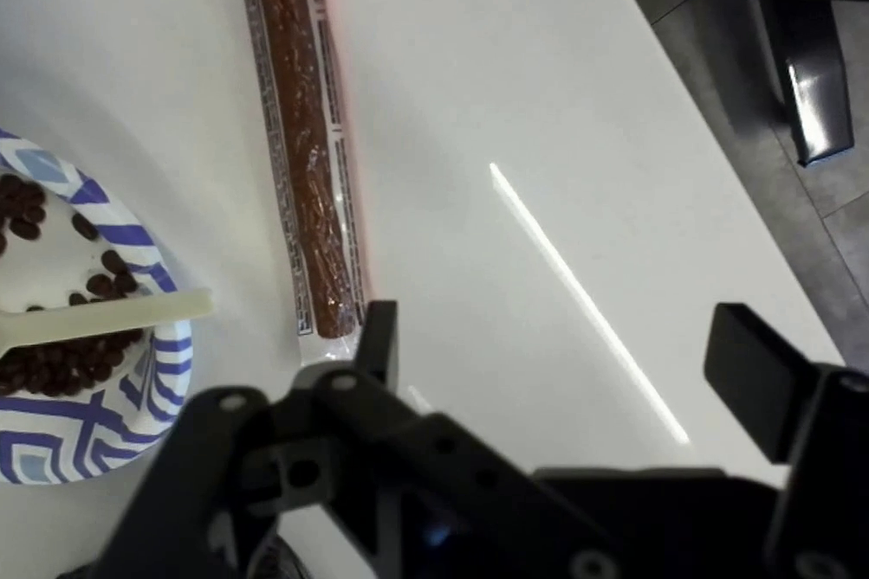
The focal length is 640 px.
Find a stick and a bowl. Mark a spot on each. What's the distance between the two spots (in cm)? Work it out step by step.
Stick: at (308, 147), depth ≈ 22.0 cm
Bowl: at (42, 266), depth ≈ 25.4 cm
Difference in the image plane ≈ 12.0 cm
Depth difference = 25.4 − 22.0 = 3.4 cm
Distance = √(difference in the image plane² + depth difference²) = √(12.0² + 3.4²) = 12.5 cm
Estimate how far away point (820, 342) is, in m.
0.254
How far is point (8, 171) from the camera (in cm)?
23.7
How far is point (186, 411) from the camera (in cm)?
10.8
